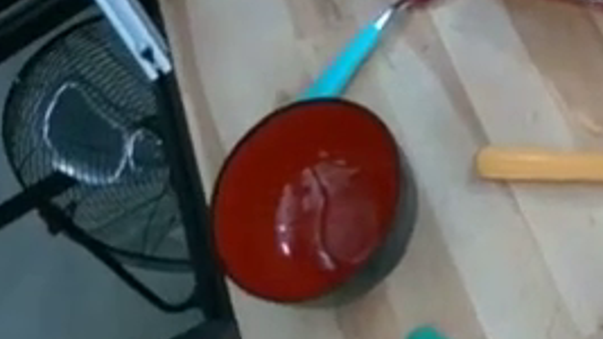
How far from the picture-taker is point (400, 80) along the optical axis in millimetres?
469

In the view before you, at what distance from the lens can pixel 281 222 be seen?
0.422 meters

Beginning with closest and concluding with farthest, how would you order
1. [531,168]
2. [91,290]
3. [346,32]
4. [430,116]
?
[531,168]
[430,116]
[346,32]
[91,290]

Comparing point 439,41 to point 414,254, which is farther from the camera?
point 439,41

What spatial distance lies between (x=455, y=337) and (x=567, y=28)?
19.5cm

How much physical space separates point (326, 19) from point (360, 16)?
27mm

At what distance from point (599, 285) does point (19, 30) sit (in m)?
0.529

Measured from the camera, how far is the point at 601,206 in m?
0.371

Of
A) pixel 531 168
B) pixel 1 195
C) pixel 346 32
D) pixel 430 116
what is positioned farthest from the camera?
pixel 1 195

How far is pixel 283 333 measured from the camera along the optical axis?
44.1 cm

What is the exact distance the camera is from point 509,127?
417 mm

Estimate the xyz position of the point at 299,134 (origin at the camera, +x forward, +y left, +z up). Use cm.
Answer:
(41.8, -0.1, 1.9)

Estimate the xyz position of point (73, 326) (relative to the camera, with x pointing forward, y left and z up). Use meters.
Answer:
(1.667, 0.472, -0.337)

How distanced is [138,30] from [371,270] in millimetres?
297

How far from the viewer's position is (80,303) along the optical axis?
5.524 ft

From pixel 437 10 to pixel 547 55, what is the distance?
0.282 ft

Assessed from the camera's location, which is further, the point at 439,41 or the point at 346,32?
the point at 346,32

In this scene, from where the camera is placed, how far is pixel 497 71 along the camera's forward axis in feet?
1.431

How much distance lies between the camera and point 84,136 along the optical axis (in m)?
1.234

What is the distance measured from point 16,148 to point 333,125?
0.911m

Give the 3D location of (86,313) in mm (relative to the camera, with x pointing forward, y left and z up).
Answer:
(1663, 443, -308)

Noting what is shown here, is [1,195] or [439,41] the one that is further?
[1,195]

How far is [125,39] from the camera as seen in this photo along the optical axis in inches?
22.78
